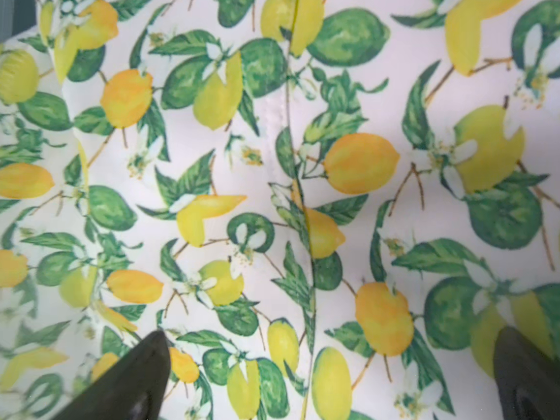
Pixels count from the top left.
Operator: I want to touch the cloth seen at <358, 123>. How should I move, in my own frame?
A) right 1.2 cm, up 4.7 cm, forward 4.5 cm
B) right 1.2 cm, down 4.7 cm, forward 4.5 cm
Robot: A
